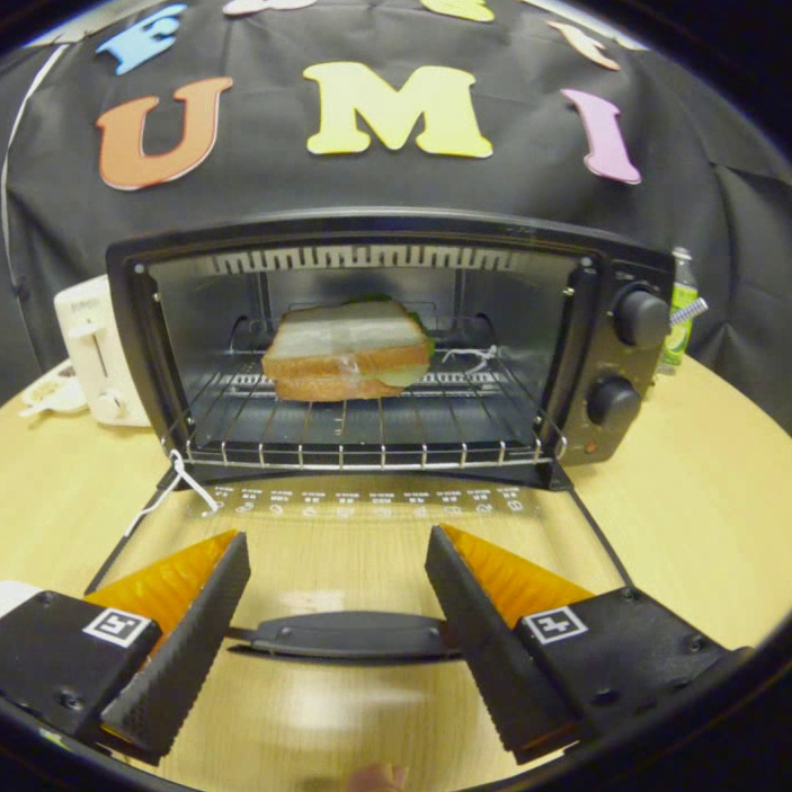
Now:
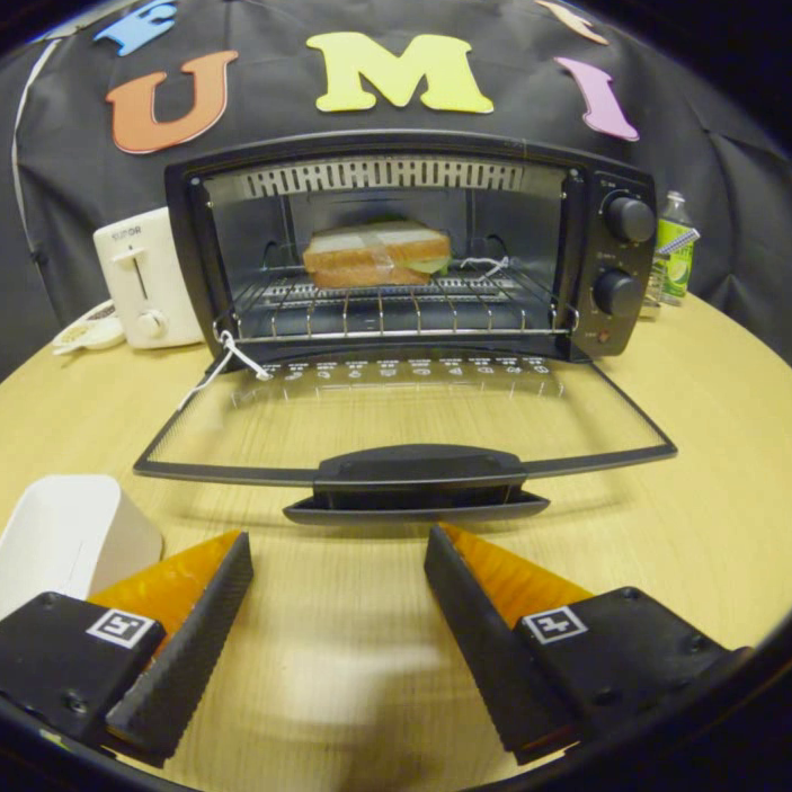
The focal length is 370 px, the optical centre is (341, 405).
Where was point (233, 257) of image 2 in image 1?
[194, 341]
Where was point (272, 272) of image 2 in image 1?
[239, 355]
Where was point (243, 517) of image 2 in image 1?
hidden
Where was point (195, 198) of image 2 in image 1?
[139, 289]
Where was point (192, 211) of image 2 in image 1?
[136, 303]
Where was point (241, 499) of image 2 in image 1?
hidden
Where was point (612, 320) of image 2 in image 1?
[603, 433]
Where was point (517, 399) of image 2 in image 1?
[489, 520]
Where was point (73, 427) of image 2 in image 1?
[35, 512]
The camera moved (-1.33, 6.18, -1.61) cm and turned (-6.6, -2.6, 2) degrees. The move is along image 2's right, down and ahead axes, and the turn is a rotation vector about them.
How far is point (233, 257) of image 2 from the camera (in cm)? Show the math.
In image 1: (194, 341)
Lens distortion: too large to triangulate
Depth by eye ≈ 24.9 cm
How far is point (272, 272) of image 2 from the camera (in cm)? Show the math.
In image 1: (239, 355)
Lens distortion: too large to triangulate
Depth by eye ≈ 34.0 cm
